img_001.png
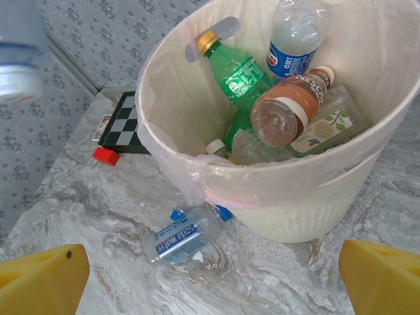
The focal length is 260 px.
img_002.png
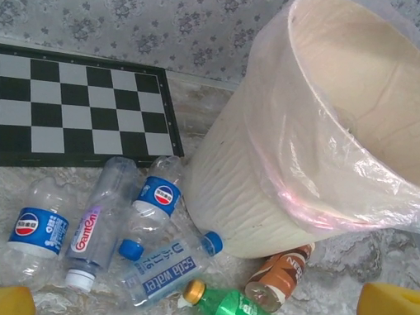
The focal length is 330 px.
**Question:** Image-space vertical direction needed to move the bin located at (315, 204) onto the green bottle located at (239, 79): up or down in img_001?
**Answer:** up

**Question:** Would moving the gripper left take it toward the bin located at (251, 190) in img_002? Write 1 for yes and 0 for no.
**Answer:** 0

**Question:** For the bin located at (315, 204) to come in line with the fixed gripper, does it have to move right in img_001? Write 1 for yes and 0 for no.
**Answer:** 0

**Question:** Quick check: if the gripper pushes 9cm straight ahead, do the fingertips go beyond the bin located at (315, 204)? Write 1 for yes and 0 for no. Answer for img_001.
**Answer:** 0

